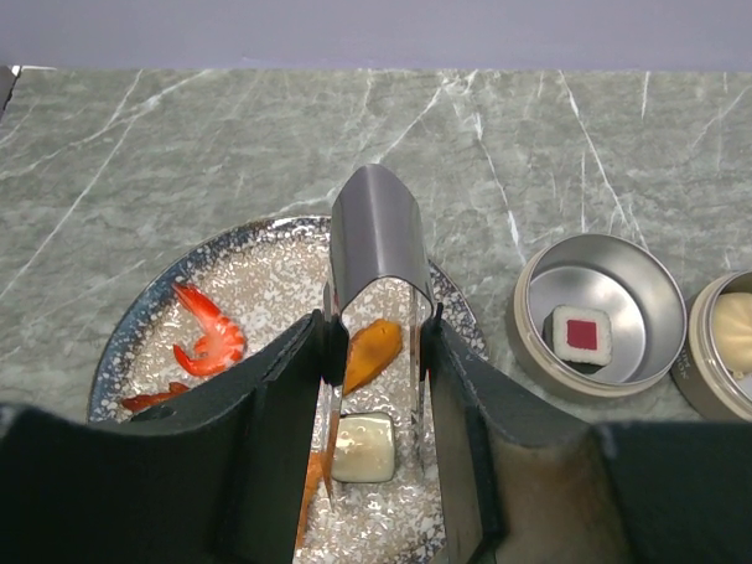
### Does the red shrimp at <209, 334> lie within pixel columns 0 to width / 2?
Yes.

### Rotate the picture 90 degrees clockwise: which edge, top or bottom, is the red shrimp at <209, 334> now closer to?
Top.

